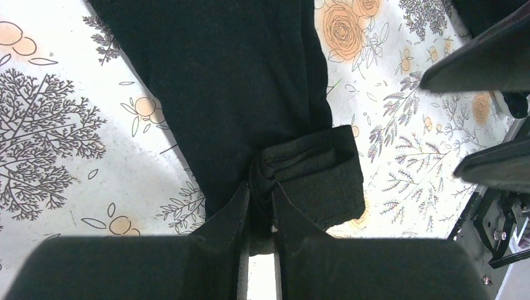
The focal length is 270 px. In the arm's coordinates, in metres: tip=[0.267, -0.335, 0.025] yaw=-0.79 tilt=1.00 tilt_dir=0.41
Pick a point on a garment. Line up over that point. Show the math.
Garment: at (225, 55)
Where the gripper would land: (247, 184)
Offset right in the image ≈ -0.022 m
Offset up in the image ≈ 0.070 m
Image right, in the arm's axes = (cos(yaw), sin(yaw)) = (cos(-0.79), sin(-0.79)) = (0.704, -0.710)
Image up, in the arm's axes = (-sin(yaw), cos(yaw)) = (0.710, 0.704)
Move = offset right · image right + offset up · image up = -0.022 · (0.704, -0.710) + 0.070 · (0.710, 0.704) = (0.034, 0.065) m
New position = tip + move = (0.267, -0.335) + (0.034, 0.065) = (0.301, -0.270) m
Length of the move = √(0.034² + 0.065²) = 0.073 m
Lined up to begin with (within 0.02 m)? 0.073 ≥ 0.02, so no
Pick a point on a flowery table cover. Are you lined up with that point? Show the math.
Flowery table cover: at (96, 175)
Where the gripper would land: (247, 184)
Offset right in the image ≈ -0.080 m
Offset up in the image ≈ 0.007 m
Image right, in the arm's axes = (cos(yaw), sin(yaw)) = (cos(-0.79), sin(-0.79)) = (0.704, -0.710)
Image up, in the arm's axes = (-sin(yaw), cos(yaw)) = (0.710, 0.704)
Move = offset right · image right + offset up · image up = -0.080 · (0.704, -0.710) + 0.007 · (0.710, 0.704) = (-0.051, 0.062) m
New position = tip + move = (0.267, -0.335) + (-0.051, 0.062) = (0.216, -0.273) m
Length of the move = √((-0.051)² + 0.062²) = 0.080 m
Lined up (within 0.02 m)? 0.080 ≥ 0.02, so no
